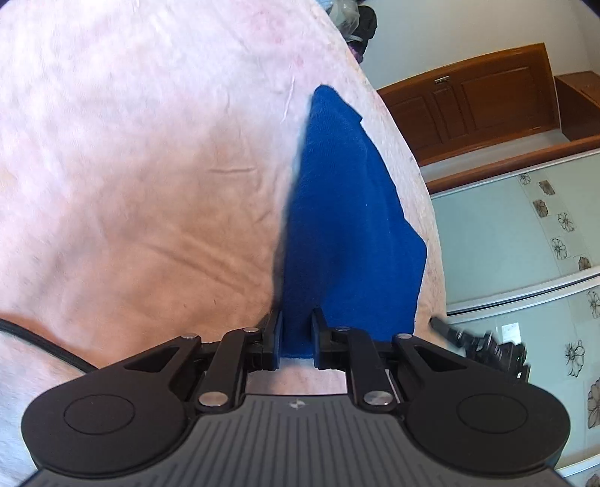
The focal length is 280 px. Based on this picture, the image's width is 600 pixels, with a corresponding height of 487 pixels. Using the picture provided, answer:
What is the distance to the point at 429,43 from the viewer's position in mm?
1540

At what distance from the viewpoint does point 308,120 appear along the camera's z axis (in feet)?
0.794

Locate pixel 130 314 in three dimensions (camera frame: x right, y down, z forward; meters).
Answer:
(-0.065, 0.025, 0.097)

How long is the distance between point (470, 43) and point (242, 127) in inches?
95.47

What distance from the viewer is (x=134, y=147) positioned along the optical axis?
10.2cm

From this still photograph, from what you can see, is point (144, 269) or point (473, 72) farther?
point (473, 72)

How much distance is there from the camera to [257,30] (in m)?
0.199

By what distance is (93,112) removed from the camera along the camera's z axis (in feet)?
0.279

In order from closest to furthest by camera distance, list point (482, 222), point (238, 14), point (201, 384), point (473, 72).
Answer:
point (201, 384)
point (238, 14)
point (482, 222)
point (473, 72)

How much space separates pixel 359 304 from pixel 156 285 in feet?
0.506

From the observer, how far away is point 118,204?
9.6cm

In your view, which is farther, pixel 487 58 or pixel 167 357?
pixel 487 58

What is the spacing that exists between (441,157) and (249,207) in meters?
2.621

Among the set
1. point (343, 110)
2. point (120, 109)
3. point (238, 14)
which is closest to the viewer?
point (120, 109)

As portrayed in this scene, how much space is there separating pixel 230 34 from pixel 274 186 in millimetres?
129

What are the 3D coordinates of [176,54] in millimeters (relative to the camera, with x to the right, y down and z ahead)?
(-67, -111, 121)

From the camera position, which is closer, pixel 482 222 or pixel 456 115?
pixel 482 222

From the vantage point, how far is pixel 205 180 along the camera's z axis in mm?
135

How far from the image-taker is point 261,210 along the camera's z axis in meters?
0.169

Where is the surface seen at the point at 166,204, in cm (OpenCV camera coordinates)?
(-5.7, -2.1, 11.5)

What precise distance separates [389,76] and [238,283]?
2.340 metres

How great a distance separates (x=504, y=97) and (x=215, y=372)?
2.689 m

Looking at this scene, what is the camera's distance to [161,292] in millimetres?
109
